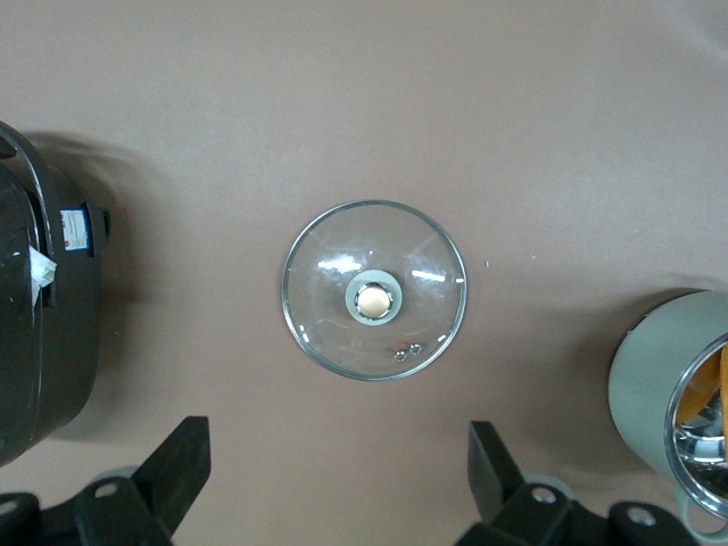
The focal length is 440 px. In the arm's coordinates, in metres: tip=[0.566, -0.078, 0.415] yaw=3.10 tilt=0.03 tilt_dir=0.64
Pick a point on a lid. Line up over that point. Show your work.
Lid: pixel (375, 283)
Spot straight below the gripper: (366, 298)
Error right in the picture ≈ 0.011 m
Error up in the picture ≈ 0.016 m
Picture right, in the arm's axes = (cos(yaw), sin(yaw)) = (cos(3.10), sin(3.10)) = (-0.999, 0.042)
Picture up, in the arm's axes = (-sin(yaw), cos(yaw)) = (-0.042, -0.999)
Move = error right * picture right + error up * picture up = 0.011 * (-0.999, 0.042) + 0.016 * (-0.042, -0.999) = (-0.012, -0.016) m
Goal = tip + move = (0.566, -0.078) + (-0.012, -0.016) = (0.554, -0.094) m
Length of the move = sqrt((-0.012)^2 + (-0.016)^2) = 0.02000 m
Lined up to begin with (within 0.02 m)? 0.02000 >= 0.02, so no
